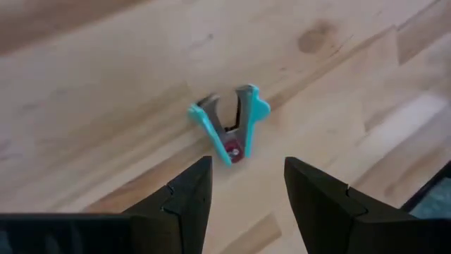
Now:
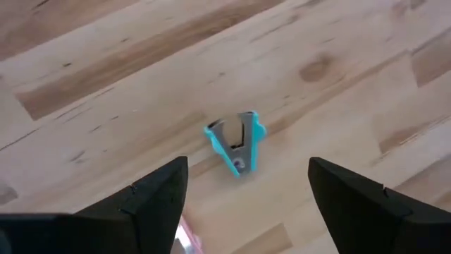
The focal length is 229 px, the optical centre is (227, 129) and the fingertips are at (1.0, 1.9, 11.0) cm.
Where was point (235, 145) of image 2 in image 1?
[228, 126]
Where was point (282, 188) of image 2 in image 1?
[274, 174]
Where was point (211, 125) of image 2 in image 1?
[201, 103]
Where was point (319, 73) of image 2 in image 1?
[316, 44]
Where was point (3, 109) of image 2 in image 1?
out of view
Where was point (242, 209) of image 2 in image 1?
[234, 201]
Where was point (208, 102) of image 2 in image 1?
[194, 73]
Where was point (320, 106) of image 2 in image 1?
[316, 81]
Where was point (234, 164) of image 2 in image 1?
[227, 150]
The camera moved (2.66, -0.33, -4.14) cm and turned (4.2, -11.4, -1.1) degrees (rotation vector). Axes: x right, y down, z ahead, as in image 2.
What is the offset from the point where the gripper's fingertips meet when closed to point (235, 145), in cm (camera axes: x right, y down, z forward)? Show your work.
Match in image 1: (228, 126)
Lens distortion: small
With the camera's turn undone = (228, 126) rotated by (-4.2, 11.4, 1.1) degrees = (274, 143)
Parallax in x = 274 - 235 = 39 px
Pixels from centre = 274 - 227 = 47 px
Depth = (focal length · move right - pixels from centre · move ahead) / parallax = (229 · 2.66 - 47 · (-4.14)) / 39 = (609.14 - (-194.58)) / 39 = 803.72 / 39 = 20.6 cm
Right of the camera = (x - centre x) · depth / focal length = (235 - 227) · 20.6 / 229 = 0.7 cm
Down from the camera = (y - centre y) · depth / focal length = (145 - 129) · 20.6 / 229 = 1.4 cm
Offset = (right, down, depth) - fingertips = (0.7, 1.4, 20.6) - (1.0, 1.9, 11.0) = (-0.3, -0.5, 9.6) cm
If I closed now, would that point be between the fingertips? no
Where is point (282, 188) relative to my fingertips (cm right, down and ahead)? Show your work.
Match in image 1: (274, 174)
Lens distortion: small
With the camera's turn undone = (274, 174) rotated by (-4.2, 11.4, 1.1) degrees = (324, 197)
Parallax in x = 324 - 282 = 42 px
Pixels from centre = 324 - 227 = 97 px
Depth = (focal length · move right - pixels from centre · move ahead) / parallax = (229 · 2.66 - 97 · (-4.14)) / 42 = (609.14 - (-401.58)) / 42 = 1010.72 / 42 = 24.1 cm
Right of the camera = (x - centre x) · depth / focal length = (282 - 227) · 24.1 / 229 = 5.8 cm
Down from the camera = (y - centre y) · depth / focal length = (188 - 129) · 24.1 / 229 = 6.2 cm
Offset = (right, down, depth) - fingertips = (5.8, 6.2, 24.1) - (1.0, 1.9, 11.0) = (4.8, 4.3, 13.1) cm
If I closed now, would that point be between the fingertips? no
